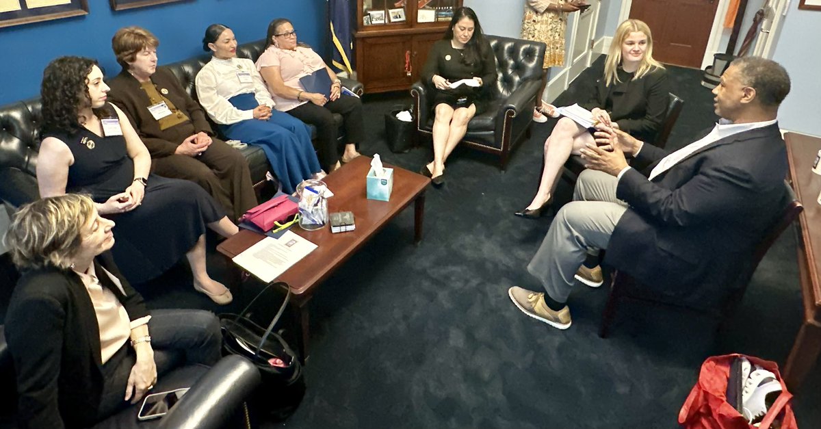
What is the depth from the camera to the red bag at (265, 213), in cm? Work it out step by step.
Edge pixels: (242, 224), (293, 198)
Actual span across the line of sight: about 26.1 cm
Span in pixels = sqrt((293 - 242)^2 + (224 - 198)^2) = 57 px
Focal length: about 520 px
Depth = focal length * actual span / span in pixels = 520 * 26.1 / 57 = 238.1 cm
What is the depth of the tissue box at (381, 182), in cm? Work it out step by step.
Edge pixels: (383, 168), (383, 201)
Actual span across the line of sight: about 16.4 cm
Span in pixels = 201 - 168 = 33 px
Depth = focal length * actual span / span in pixels = 520 * 16.4 / 33 = 258.4 cm
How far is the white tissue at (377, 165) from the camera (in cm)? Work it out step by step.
Edge pixels: (377, 153), (375, 177)
Actual span across the line of sight: about 11.4 cm
Span in pixels = sqrt((377 - 375)^2 + (177 - 153)^2) = 24 px
Depth = focal length * actual span / span in pixels = 520 * 11.4 / 24 = 247.0 cm
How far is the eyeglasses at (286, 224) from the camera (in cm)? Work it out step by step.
Edge pixels: (271, 230), (299, 220)
Actual span across the line of sight: about 13.1 cm
Span in pixels = sqrt((299 - 271)^2 + (230 - 220)^2) = 30 px
Depth = focal length * actual span / span in pixels = 520 * 13.1 / 30 = 227.1 cm
